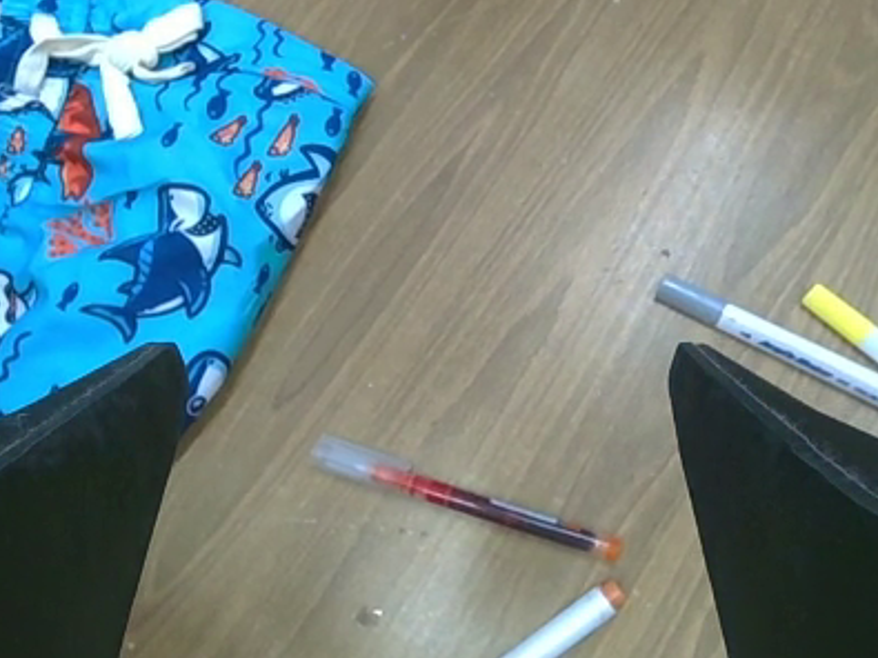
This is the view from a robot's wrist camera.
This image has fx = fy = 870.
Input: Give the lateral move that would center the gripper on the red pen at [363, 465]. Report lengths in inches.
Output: Left by 1.5 in
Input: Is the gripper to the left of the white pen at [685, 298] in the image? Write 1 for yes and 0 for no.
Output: 1
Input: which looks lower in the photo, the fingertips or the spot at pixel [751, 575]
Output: The spot at pixel [751, 575]
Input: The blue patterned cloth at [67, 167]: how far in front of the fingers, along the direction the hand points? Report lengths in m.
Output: About 0.227 m
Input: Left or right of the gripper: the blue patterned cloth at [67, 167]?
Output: Left
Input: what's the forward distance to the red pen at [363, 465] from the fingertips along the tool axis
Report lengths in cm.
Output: About 9.8 cm
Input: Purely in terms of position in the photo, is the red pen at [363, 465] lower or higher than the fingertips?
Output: Lower
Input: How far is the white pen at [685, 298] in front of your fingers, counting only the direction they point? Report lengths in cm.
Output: About 15.7 cm
